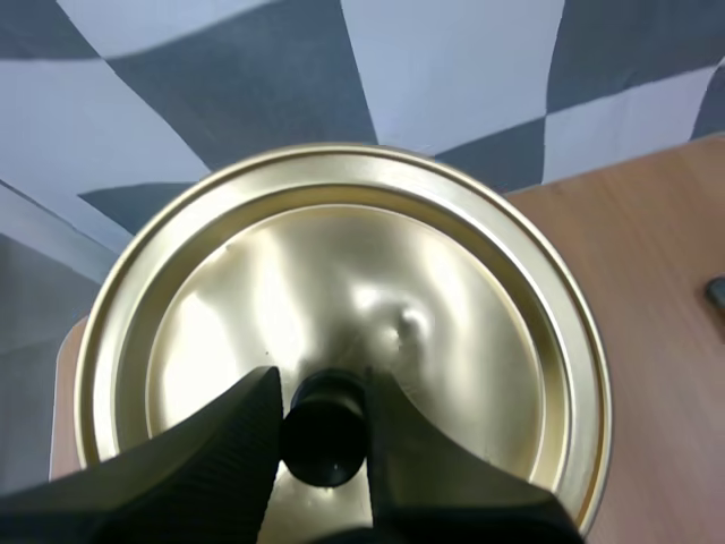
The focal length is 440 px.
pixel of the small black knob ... (326,435)
